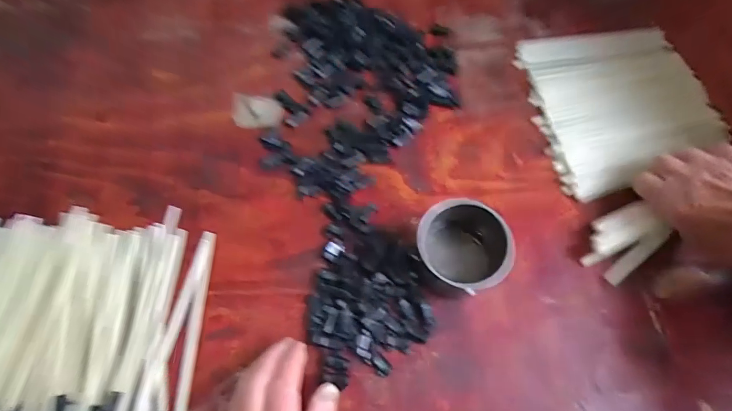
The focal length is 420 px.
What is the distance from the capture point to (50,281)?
0.378m

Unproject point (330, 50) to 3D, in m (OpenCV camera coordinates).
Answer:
(-0.044, -0.192, 0.520)

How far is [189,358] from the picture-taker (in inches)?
14.68

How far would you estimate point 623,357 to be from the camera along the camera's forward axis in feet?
1.228

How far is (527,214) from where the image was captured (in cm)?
44.0

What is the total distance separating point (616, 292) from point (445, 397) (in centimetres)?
19.4

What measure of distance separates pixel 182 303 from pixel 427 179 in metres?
0.274

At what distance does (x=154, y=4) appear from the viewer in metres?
0.577

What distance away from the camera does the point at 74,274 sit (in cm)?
38.9

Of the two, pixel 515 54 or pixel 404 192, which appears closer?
pixel 404 192

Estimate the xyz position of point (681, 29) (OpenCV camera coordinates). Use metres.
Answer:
(0.370, -0.206, 0.491)

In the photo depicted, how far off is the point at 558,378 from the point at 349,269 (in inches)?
8.20

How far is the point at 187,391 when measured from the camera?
0.362m

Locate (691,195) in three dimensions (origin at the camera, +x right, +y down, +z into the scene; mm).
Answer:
(280, -9, 359)

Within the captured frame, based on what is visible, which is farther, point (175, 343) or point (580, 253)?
point (580, 253)

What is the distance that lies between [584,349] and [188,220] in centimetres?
40.4

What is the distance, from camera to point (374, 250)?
0.403 metres

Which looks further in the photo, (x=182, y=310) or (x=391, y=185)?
(x=391, y=185)

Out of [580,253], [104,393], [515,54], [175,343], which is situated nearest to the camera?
[104,393]

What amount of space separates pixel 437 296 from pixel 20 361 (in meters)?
0.356

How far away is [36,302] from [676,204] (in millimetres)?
568

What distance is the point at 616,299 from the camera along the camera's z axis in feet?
1.301

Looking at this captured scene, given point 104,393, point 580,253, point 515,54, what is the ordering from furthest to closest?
point 515,54
point 580,253
point 104,393
